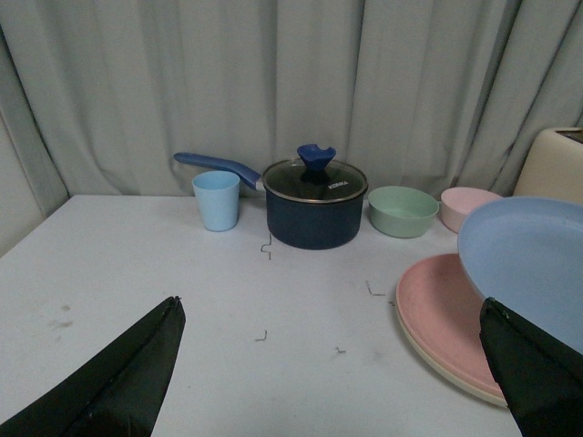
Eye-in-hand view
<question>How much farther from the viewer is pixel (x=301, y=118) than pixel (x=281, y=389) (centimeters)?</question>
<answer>Just about 24.2 centimeters.</answer>
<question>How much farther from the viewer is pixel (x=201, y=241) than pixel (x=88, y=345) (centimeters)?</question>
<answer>Just about 18.5 centimeters.</answer>
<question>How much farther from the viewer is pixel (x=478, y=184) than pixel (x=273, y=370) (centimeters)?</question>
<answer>Just about 31.0 centimeters.</answer>
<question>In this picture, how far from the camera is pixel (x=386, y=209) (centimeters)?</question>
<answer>About 67.7 centimeters.</answer>
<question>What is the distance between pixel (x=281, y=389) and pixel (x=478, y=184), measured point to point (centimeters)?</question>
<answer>Best guess: 55.0 centimeters.</answer>
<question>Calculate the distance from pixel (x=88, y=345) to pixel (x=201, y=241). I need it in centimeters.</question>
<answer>About 23.0 centimeters apart.</answer>
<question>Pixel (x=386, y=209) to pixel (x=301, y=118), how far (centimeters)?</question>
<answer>About 23.0 centimeters.</answer>
